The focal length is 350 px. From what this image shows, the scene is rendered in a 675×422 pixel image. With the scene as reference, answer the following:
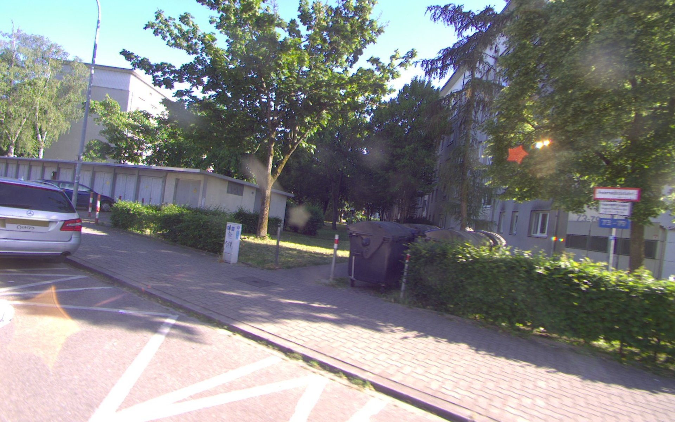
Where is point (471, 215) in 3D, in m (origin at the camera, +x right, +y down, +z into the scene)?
(6.27, -0.22, 16.39)

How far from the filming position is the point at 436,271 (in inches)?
244

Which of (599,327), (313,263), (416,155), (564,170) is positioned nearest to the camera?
(599,327)

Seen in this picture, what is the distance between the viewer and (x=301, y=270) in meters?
8.85

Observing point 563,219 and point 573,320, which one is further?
point 563,219

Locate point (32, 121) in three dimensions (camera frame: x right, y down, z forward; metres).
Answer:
(-33.74, -10.44, 38.14)

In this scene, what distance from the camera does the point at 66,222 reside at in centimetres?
597

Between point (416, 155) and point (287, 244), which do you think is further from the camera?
point (416, 155)

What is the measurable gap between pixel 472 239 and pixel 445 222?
1024 inches

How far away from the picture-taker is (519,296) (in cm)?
534

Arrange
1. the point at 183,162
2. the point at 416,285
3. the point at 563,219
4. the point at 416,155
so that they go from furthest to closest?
the point at 183,162
the point at 416,155
the point at 563,219
the point at 416,285

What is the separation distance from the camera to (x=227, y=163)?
27.9 m

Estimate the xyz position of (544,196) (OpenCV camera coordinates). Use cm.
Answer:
(495, -56, 836)

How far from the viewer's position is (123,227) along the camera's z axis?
471 inches

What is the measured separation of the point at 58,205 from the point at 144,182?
15.7 m

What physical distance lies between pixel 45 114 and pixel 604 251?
56.8 meters

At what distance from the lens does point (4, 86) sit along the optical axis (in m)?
34.6

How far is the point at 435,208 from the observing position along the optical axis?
36.5 metres

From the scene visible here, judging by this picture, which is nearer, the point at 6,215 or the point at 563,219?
the point at 6,215

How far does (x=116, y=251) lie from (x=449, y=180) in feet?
42.5

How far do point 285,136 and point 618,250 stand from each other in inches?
513

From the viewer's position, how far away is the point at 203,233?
962 centimetres

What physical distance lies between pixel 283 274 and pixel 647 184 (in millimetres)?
7838
